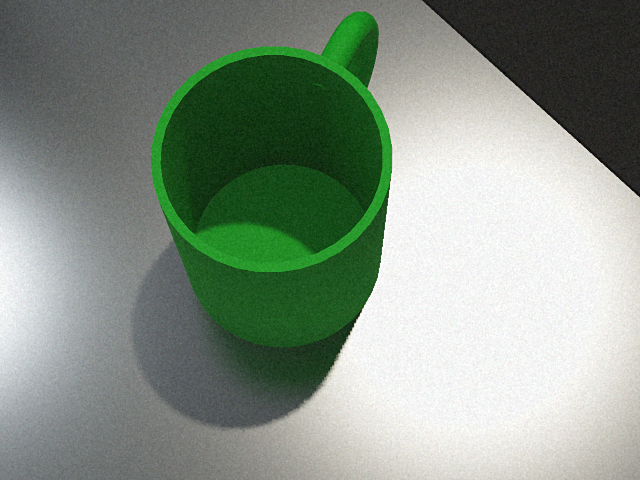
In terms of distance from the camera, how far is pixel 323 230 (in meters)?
0.490

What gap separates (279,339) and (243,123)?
0.259ft

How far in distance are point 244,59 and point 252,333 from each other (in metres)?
0.108

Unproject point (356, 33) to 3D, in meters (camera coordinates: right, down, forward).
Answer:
(0.012, -0.067, 0.425)

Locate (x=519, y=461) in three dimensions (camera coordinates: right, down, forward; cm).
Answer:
(7.2, 8.0, 46.8)

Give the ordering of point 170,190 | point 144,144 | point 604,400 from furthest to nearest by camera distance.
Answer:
point 144,144
point 604,400
point 170,190

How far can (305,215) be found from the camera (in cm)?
49.2

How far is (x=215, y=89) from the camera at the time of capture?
0.418 meters

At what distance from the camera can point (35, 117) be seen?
510 mm

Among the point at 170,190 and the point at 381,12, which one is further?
the point at 381,12

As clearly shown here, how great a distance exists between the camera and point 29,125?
1.670 feet

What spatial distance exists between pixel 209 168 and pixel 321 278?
0.086m

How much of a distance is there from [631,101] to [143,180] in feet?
2.540

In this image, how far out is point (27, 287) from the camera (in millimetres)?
489

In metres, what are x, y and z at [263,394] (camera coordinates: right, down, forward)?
(-0.021, 0.057, 0.476)

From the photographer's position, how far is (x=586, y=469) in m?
0.467

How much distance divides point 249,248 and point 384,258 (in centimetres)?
5.1

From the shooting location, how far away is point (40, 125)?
0.509 metres

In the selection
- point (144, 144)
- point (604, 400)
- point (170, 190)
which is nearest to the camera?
point (170, 190)

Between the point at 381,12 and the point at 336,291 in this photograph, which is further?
the point at 381,12

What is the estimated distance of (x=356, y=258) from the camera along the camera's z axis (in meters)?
0.409

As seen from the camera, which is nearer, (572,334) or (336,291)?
(336,291)

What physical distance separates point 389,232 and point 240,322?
2.90 inches
